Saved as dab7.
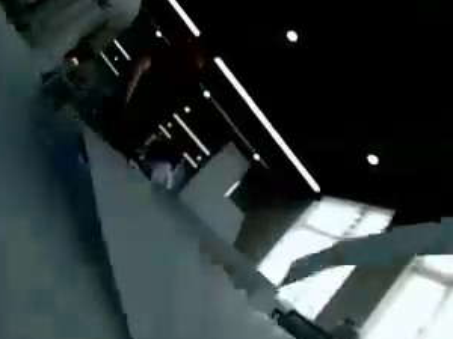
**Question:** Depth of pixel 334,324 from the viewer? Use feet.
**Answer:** 9.5 feet.

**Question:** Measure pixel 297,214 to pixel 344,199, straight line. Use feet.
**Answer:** 2.9 feet.

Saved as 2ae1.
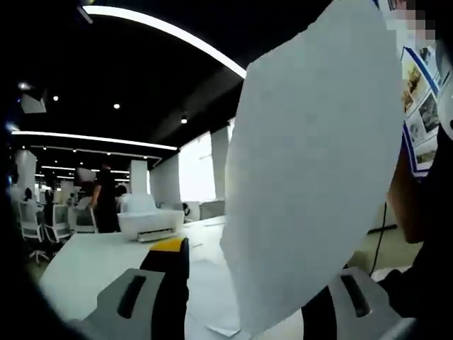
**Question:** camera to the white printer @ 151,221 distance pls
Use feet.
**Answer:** 2.4 feet.

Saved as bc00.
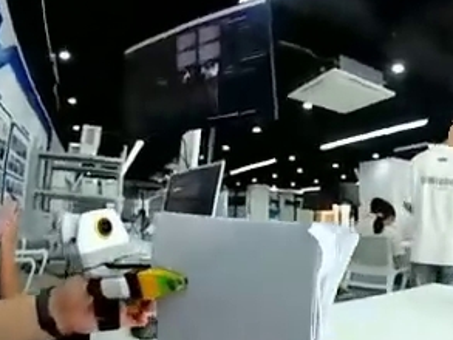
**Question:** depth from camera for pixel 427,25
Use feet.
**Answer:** 8.0 feet.

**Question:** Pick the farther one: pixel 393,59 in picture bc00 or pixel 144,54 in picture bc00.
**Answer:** Pixel 393,59 in picture bc00.

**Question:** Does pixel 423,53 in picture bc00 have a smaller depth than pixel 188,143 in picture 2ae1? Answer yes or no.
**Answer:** Yes.

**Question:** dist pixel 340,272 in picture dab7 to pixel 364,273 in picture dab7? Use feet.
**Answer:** 1.2 feet.

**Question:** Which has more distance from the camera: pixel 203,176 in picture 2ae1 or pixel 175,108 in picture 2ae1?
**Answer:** Pixel 203,176 in picture 2ae1.

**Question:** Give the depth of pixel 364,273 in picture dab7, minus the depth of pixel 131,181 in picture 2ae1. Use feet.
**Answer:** -4.4 feet.

